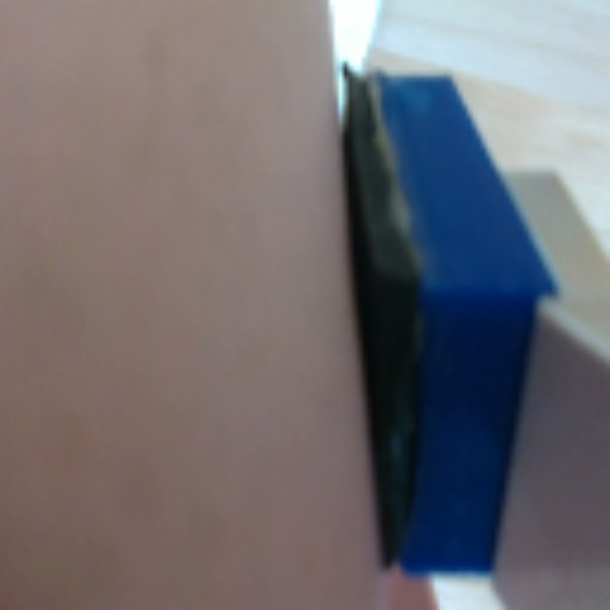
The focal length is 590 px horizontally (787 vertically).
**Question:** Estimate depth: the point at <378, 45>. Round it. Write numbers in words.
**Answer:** twenty-four centimetres

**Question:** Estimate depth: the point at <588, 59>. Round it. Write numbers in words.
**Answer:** twenty-four centimetres

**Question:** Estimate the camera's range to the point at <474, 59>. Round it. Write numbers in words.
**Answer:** twenty-four centimetres

